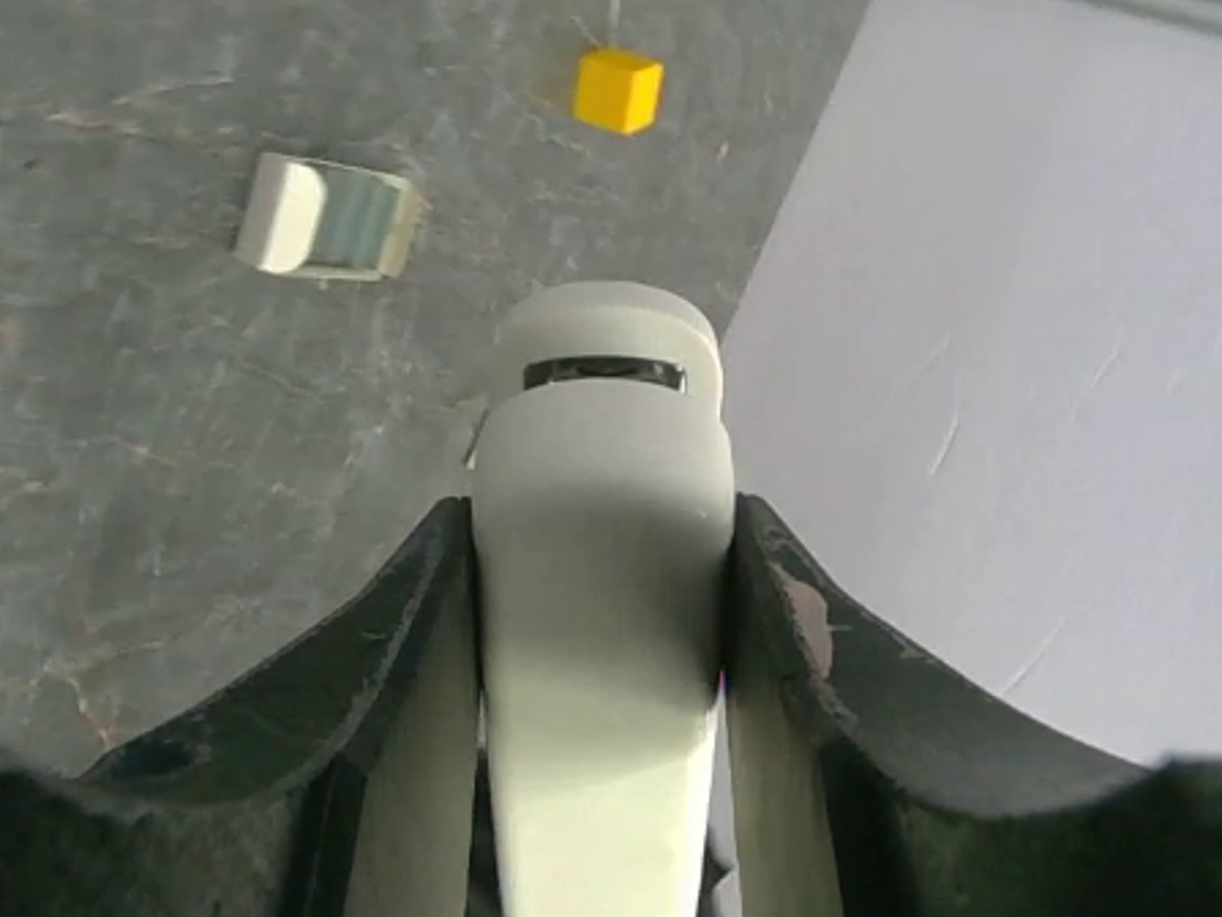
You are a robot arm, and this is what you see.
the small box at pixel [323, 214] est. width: 3.4 cm
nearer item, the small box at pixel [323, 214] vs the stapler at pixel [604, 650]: The stapler
